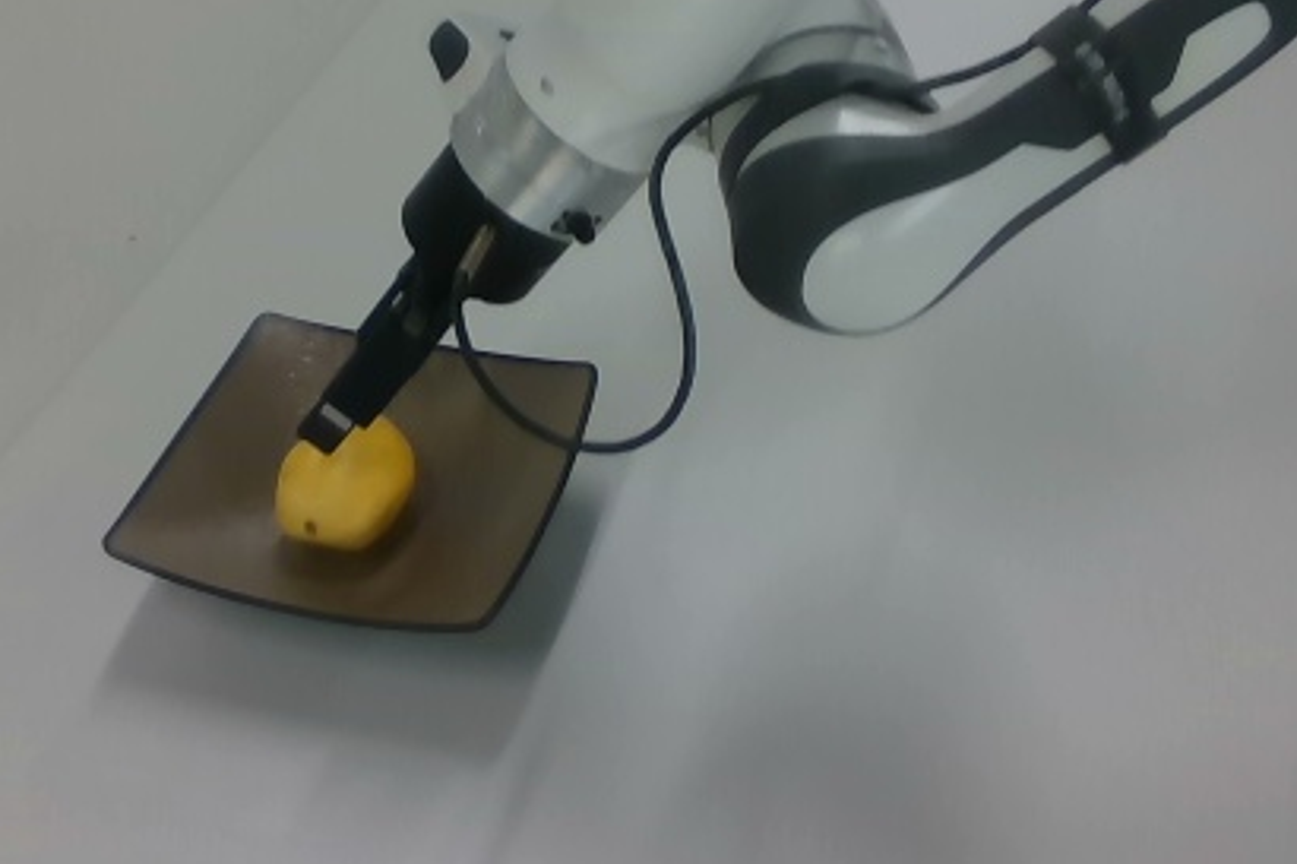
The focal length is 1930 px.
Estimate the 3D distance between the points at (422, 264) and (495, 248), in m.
0.038
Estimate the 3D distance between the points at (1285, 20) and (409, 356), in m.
0.390
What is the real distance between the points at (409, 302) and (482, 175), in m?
0.079
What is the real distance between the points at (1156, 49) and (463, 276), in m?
0.313
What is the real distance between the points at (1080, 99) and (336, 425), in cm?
37.2
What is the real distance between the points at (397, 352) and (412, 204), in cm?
7.2
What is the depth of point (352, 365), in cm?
87.9
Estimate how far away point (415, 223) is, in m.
0.887
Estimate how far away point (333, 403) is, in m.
0.890
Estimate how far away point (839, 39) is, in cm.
82.1
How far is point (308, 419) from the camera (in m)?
0.930
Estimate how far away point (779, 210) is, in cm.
77.5
